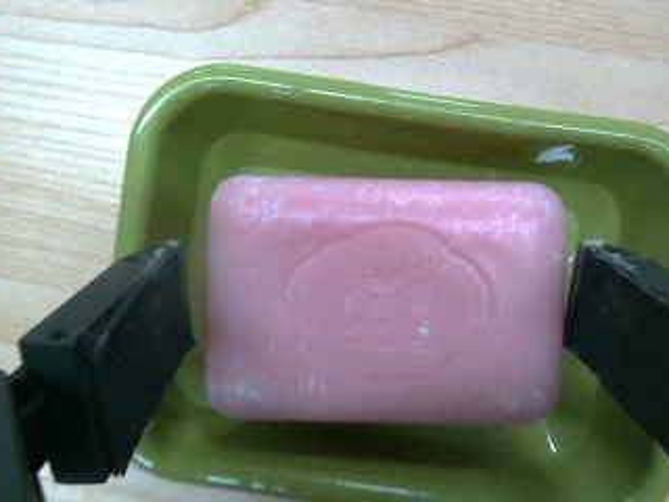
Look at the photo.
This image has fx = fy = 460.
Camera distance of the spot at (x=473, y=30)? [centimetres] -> ~12.9 centimetres
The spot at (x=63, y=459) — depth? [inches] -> ~2.5 inches
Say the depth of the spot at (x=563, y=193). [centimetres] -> ~11.3 centimetres
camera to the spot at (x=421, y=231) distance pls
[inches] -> ~2.9 inches
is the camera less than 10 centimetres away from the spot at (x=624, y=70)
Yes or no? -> No
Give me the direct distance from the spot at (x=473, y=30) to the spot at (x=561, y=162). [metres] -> ~0.053 metres
